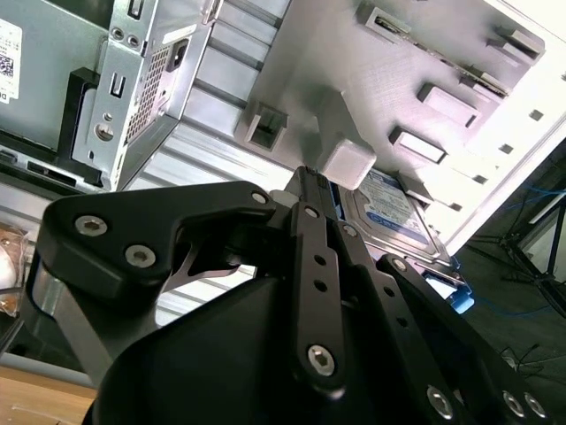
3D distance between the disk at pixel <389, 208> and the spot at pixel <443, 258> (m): 0.058
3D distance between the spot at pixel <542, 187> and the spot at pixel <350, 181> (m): 1.410
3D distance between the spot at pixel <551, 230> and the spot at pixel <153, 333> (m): 1.531
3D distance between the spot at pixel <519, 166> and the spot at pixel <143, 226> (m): 0.412
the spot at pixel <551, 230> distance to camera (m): 1.236
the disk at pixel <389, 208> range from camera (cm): 29.5
